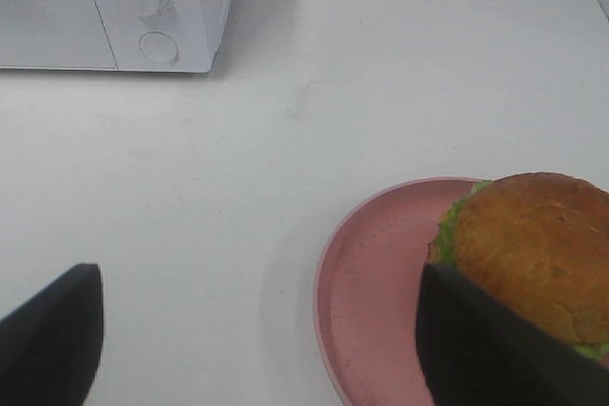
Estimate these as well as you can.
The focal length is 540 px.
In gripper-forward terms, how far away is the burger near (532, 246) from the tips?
about 5.7 in
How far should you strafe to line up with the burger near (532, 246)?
5.6 in to the right
